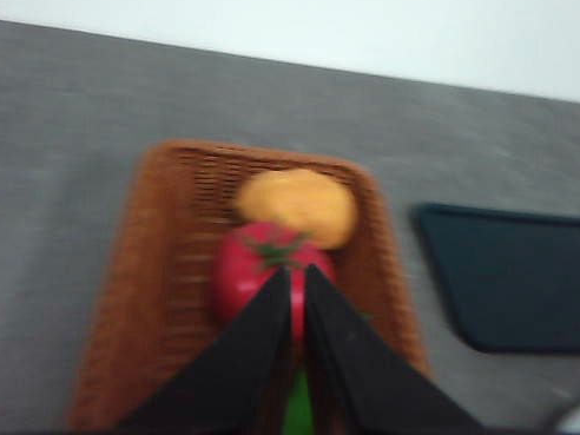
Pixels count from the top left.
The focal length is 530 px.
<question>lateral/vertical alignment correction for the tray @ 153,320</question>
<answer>97mm left, then 158mm down</answer>
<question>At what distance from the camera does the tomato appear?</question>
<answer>approximately 345mm</answer>
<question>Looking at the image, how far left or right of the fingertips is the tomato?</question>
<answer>28mm left</answer>
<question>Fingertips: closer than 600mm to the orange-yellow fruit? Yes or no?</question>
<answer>yes</answer>
